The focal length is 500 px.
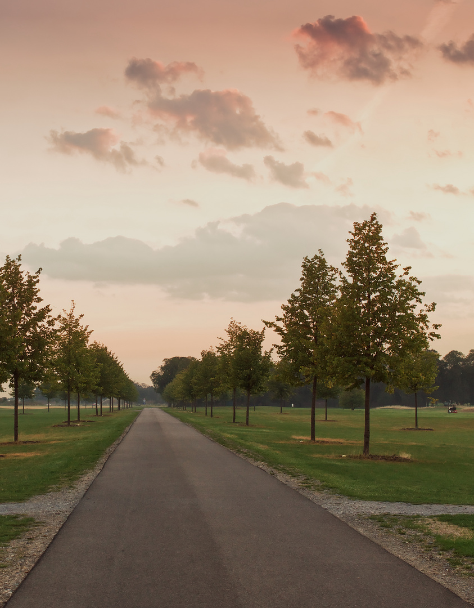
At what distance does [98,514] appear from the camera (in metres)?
9.98

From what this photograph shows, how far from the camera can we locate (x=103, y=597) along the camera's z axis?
5.82 meters

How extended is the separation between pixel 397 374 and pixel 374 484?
7623 millimetres

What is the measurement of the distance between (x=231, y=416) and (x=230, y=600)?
6238cm

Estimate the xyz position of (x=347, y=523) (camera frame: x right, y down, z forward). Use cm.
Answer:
(208, 415, 941)

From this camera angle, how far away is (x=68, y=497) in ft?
38.9

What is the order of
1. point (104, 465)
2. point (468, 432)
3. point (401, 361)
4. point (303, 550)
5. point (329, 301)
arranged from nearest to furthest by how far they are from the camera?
point (303, 550) < point (104, 465) < point (401, 361) < point (329, 301) < point (468, 432)

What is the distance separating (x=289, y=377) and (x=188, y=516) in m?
20.1

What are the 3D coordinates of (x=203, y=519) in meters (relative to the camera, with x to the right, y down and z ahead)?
(-0.63, 4.10, 9.48)

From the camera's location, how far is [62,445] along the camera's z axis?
25.6 metres

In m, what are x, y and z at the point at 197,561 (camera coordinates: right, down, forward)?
(-0.55, 3.62, 6.99)

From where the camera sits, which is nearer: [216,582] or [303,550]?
[216,582]

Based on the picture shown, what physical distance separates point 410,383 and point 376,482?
9160 mm

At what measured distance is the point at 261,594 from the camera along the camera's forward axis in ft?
19.3

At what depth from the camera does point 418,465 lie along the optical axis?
19.8 m

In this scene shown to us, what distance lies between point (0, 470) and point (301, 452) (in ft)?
40.2

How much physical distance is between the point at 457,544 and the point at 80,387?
137 feet

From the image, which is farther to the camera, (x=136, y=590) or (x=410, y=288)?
(x=410, y=288)

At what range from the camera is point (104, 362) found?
2441 inches

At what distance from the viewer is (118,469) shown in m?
16.3

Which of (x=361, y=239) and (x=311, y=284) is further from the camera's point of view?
(x=311, y=284)

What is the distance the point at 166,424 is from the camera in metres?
42.8

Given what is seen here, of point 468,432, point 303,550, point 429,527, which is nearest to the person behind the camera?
point 303,550
